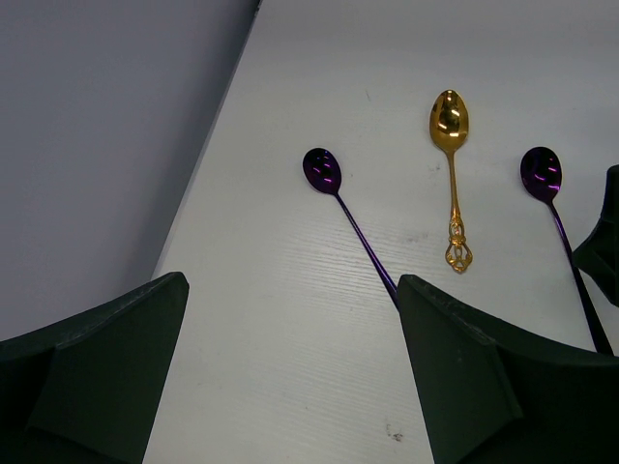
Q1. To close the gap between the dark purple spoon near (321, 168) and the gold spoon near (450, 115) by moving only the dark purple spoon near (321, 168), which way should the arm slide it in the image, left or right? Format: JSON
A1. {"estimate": "right"}

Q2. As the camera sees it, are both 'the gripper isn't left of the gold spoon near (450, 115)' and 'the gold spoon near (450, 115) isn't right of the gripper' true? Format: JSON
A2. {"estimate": "no"}

